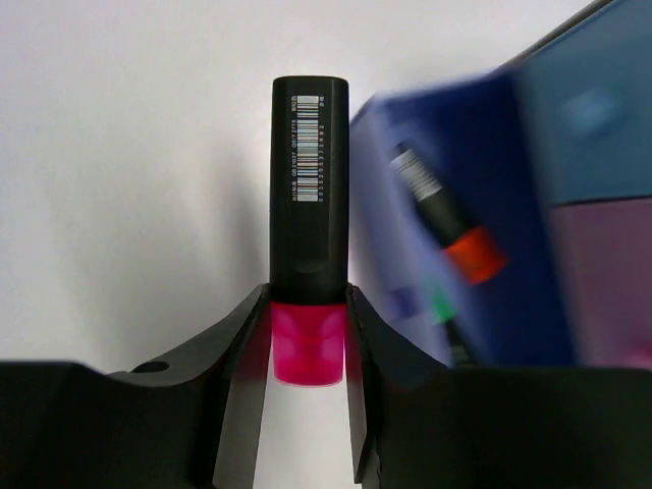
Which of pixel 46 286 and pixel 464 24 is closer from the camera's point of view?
pixel 46 286

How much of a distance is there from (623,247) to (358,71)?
18.6 cm

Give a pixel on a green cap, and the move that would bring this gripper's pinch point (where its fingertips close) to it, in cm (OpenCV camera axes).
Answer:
[440, 304], offset (8.3, 2.0, 11.9)

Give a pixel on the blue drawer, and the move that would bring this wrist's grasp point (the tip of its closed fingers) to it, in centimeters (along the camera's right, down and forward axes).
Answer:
(484, 143), offset (11.7, -9.2, 13.0)

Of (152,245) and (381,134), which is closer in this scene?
(381,134)

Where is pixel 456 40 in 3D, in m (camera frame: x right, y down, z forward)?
(0.091, -0.147, 0.277)

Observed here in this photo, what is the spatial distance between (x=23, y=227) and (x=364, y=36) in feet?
0.808

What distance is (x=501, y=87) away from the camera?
224 mm

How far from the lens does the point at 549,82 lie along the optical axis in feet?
0.598

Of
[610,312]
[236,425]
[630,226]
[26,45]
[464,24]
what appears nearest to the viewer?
[236,425]

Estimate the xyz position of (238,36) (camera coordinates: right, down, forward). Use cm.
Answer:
(-5.6, -13.7, 25.3)

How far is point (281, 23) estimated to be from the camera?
0.842 feet

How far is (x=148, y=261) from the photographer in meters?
0.250

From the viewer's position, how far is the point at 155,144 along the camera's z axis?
247 millimetres

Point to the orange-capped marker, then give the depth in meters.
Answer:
[451,232], 0.261 meters

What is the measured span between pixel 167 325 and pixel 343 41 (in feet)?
0.717

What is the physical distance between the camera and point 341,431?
0.904 ft

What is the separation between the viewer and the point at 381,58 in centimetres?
26.9

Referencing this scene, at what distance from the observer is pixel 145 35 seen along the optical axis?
0.244 m

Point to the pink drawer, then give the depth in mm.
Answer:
[601, 276], 187 mm

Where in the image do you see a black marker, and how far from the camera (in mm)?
(309, 183), 130 mm

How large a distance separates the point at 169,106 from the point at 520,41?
0.815 feet
